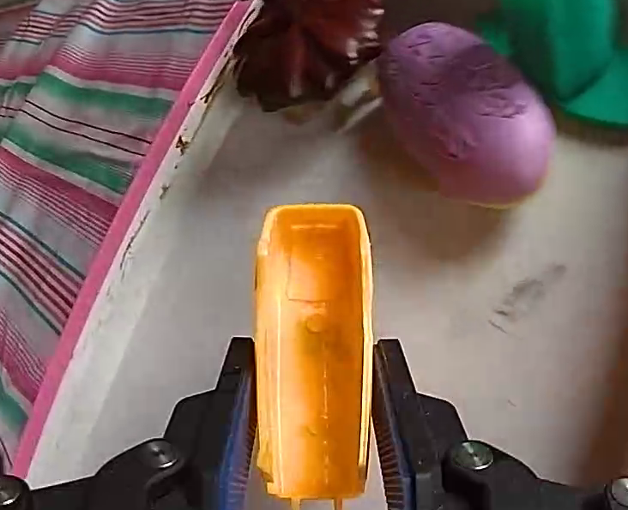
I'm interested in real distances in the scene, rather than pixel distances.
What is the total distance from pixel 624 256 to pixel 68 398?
0.20 meters

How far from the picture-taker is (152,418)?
7.37 inches

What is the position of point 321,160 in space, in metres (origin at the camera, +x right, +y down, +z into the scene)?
(0.003, -0.035, 0.194)

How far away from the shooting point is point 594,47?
134mm

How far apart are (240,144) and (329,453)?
5.68 inches

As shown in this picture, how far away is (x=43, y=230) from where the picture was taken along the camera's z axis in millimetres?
280

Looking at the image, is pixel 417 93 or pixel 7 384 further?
pixel 7 384

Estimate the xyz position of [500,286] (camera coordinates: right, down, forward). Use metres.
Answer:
(0.054, 0.010, 0.146)

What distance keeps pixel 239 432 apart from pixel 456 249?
9.3 cm

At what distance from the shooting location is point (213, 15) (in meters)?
0.27

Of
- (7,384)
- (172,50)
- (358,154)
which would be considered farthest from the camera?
(172,50)

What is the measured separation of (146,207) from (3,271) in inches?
5.94

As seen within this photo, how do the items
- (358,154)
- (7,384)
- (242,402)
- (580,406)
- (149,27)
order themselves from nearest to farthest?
(242,402) < (580,406) < (358,154) < (7,384) < (149,27)

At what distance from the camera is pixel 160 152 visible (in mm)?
202

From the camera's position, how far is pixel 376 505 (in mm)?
140

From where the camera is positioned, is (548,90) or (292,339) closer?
(292,339)

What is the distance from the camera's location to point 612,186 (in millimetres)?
139

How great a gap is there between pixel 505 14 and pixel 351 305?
0.322 feet

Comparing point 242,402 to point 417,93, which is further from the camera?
point 417,93

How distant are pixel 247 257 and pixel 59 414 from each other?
0.10 meters

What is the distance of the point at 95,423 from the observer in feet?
0.65

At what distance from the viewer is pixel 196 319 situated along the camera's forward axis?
7.67 inches

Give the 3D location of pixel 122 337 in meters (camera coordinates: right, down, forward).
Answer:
(-0.078, 0.035, 0.205)
